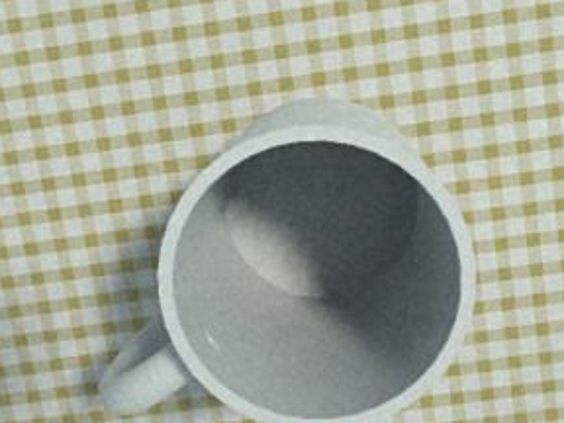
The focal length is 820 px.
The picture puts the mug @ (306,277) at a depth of 10.2 in.
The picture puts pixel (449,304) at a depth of 7.1 in.
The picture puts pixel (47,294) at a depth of 10.6 in.
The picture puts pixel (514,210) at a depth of 10.1 in.
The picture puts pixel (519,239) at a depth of 10.1 in.
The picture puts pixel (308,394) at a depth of 7.4 in.
